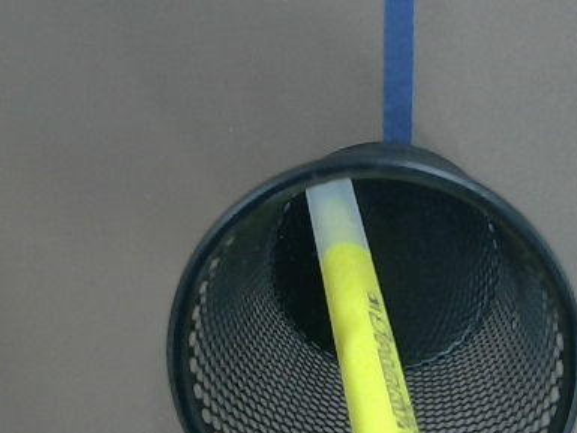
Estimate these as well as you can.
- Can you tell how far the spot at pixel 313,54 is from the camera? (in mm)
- Approximately 234 mm.
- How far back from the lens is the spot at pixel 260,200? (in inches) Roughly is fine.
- Approximately 6 in.
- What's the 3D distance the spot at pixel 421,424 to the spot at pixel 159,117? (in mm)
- That's roughly 134 mm.
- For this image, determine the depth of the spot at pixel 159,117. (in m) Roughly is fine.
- It's about 0.25 m away.
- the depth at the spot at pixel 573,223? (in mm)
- Maybe 231 mm.
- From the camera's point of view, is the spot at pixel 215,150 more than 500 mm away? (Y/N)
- N
